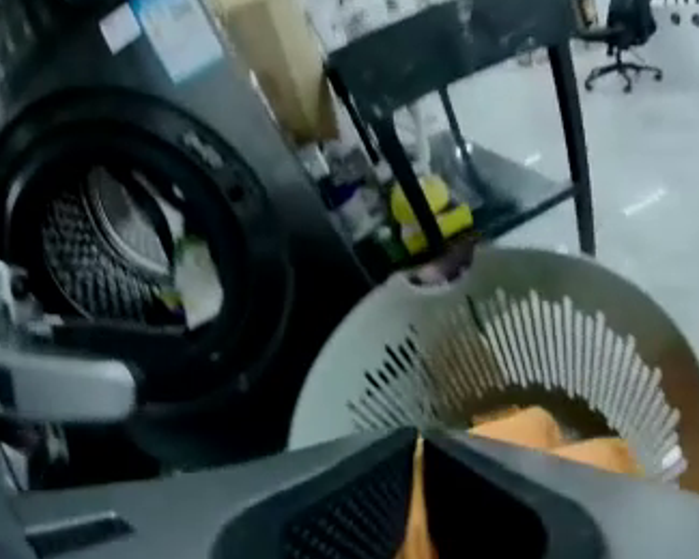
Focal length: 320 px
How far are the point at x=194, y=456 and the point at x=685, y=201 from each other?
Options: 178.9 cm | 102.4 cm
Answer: 178.9 cm
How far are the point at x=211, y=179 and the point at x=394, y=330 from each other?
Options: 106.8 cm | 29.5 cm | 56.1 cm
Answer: 29.5 cm
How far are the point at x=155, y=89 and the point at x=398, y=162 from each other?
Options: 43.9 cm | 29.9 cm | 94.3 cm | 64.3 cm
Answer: 43.9 cm
